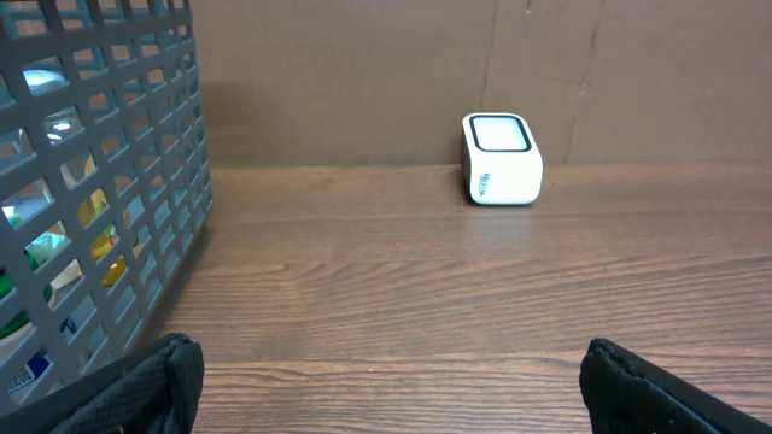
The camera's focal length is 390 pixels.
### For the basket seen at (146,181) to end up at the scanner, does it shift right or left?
right

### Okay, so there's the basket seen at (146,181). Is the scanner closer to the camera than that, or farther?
farther

